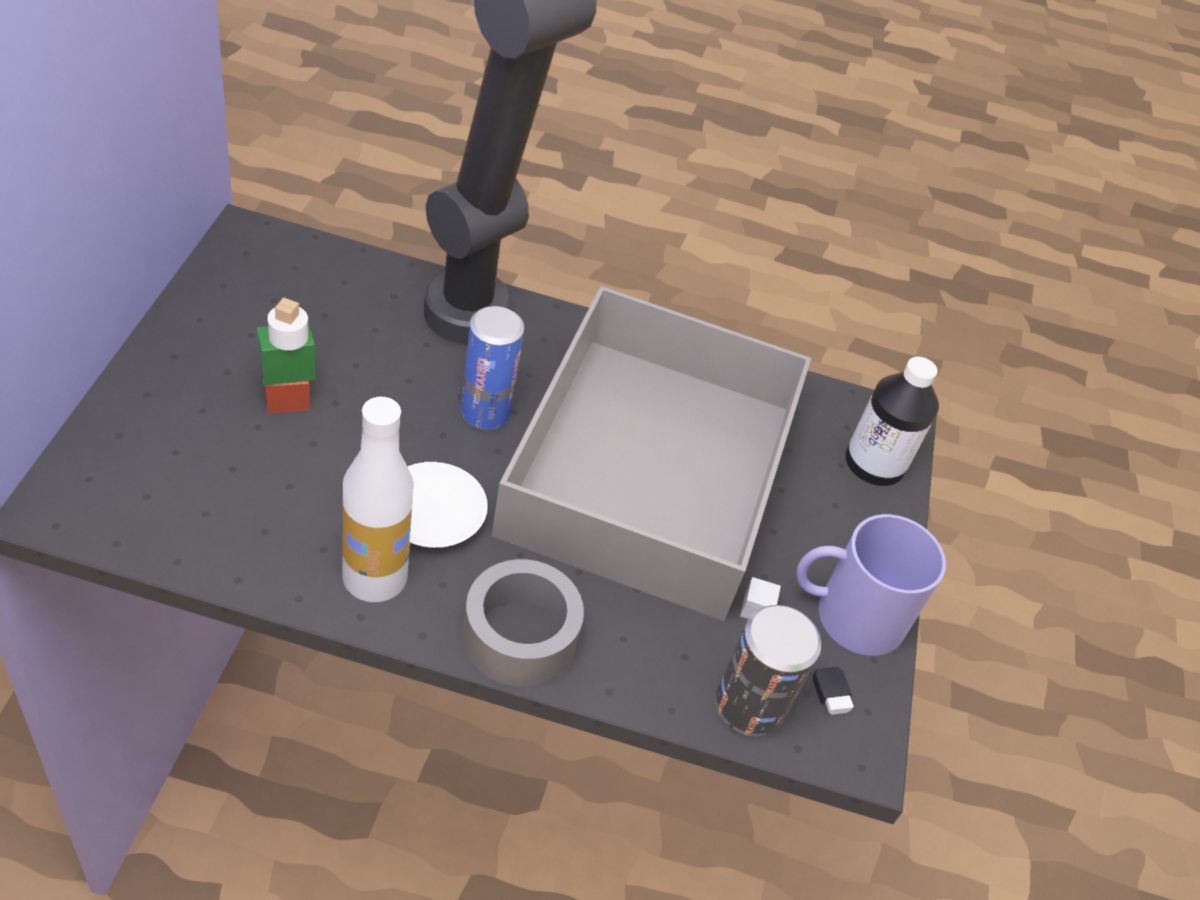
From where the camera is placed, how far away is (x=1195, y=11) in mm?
4094

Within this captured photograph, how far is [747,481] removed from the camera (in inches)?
52.32

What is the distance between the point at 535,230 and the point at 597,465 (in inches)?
64.46

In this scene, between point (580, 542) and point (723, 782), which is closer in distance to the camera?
point (580, 542)

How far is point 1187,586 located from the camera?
8.094 feet

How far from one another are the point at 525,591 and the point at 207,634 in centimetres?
89.4

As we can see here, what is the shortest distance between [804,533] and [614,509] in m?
0.199

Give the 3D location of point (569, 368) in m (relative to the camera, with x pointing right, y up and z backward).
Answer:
(-0.032, 0.086, -1.323)

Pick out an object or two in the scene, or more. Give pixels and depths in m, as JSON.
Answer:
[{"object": "bottle", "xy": [894, 424], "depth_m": 1.289}]

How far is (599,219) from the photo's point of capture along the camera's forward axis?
114.95 inches

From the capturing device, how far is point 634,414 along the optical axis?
1366 millimetres

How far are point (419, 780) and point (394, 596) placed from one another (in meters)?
0.875

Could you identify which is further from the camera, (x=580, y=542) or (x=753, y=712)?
(x=580, y=542)

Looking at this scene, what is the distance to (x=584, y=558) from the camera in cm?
121.2

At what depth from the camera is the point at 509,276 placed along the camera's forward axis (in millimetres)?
2744

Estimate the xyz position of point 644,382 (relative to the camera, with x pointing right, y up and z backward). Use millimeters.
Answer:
(50, 75, -1400)

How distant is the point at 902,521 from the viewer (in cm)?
119.0

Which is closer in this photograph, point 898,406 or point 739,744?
point 739,744
